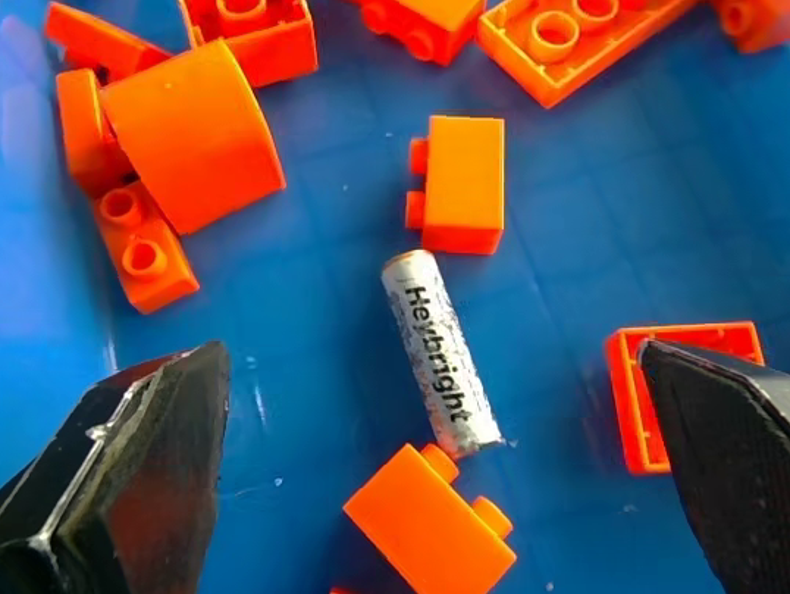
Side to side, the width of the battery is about 1.3 centimeters.
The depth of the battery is 12.3 centimeters.
